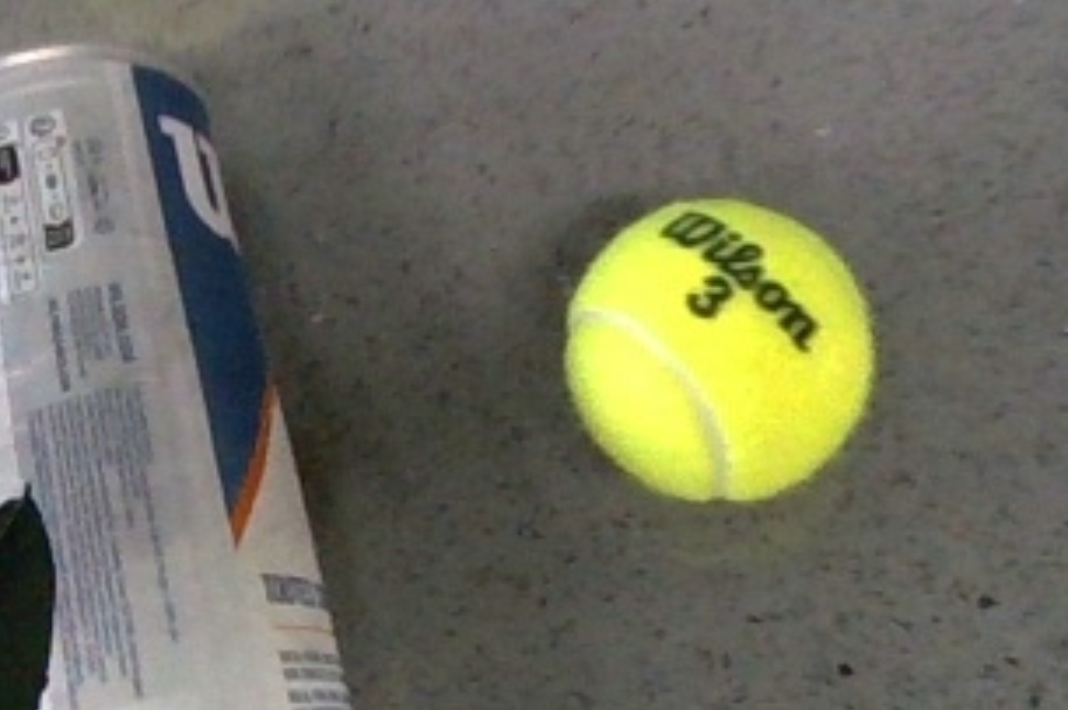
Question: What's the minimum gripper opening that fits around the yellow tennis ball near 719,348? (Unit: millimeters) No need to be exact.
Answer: 65

